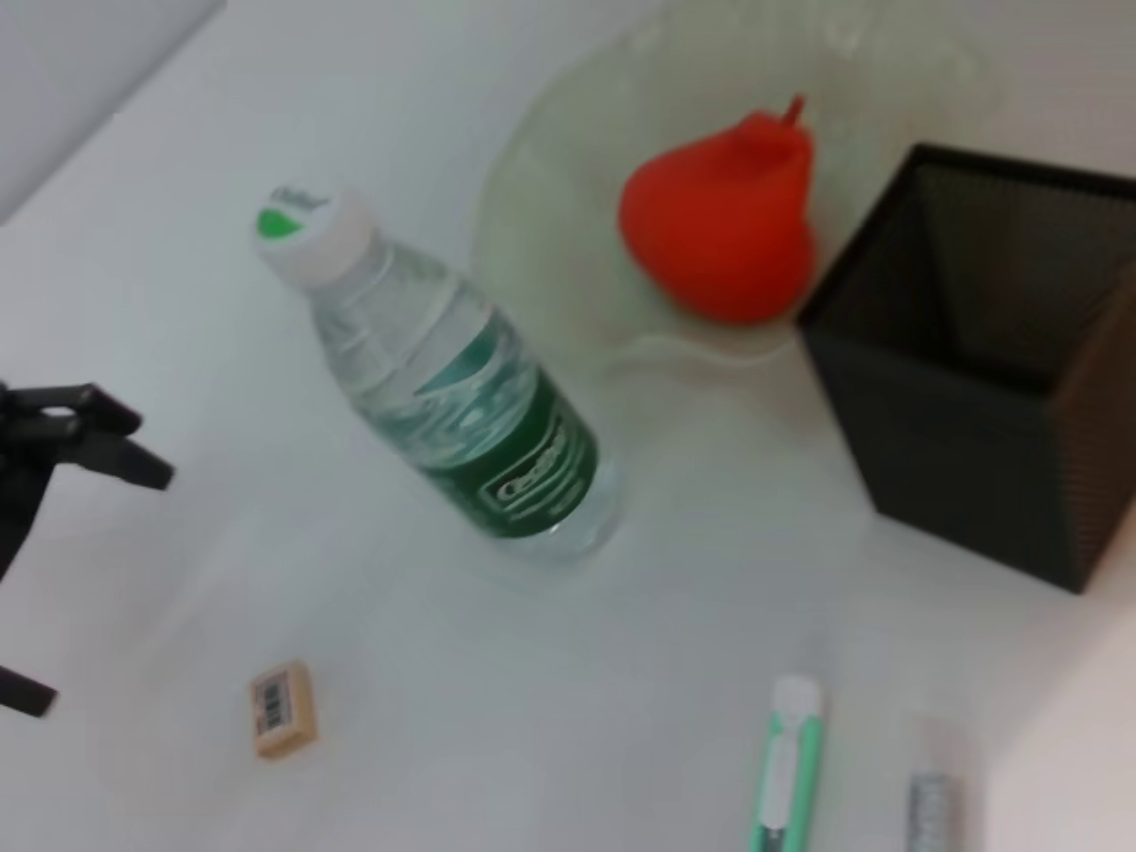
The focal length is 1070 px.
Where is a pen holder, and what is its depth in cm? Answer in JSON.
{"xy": [994, 355], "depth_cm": 37.1}
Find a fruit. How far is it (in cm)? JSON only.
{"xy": [719, 213], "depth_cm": 40.7}
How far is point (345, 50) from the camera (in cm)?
73.1
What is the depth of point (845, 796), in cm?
32.6
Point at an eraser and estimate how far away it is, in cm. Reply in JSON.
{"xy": [286, 705], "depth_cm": 41.6}
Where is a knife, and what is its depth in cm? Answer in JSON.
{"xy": [781, 765], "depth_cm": 32.9}
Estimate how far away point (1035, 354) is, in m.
0.358
